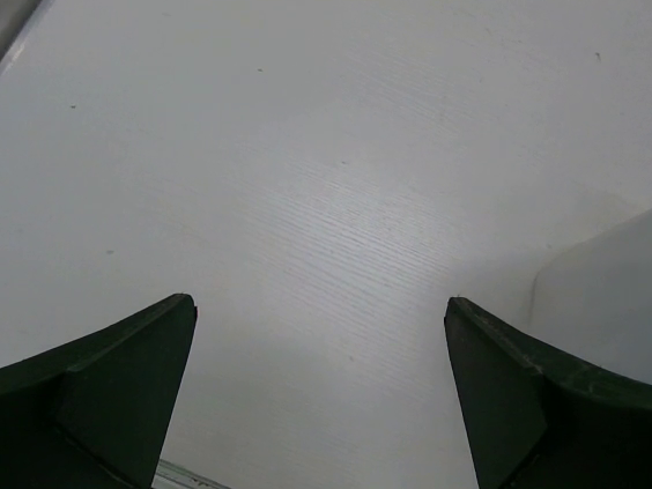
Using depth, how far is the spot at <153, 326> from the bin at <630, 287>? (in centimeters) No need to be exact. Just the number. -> 29
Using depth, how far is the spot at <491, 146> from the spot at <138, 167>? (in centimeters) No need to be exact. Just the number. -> 33
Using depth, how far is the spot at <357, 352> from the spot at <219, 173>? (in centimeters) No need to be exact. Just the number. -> 20
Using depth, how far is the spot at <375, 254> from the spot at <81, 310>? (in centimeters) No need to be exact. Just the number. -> 25
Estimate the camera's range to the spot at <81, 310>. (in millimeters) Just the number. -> 375
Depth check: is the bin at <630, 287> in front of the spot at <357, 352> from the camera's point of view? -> Yes
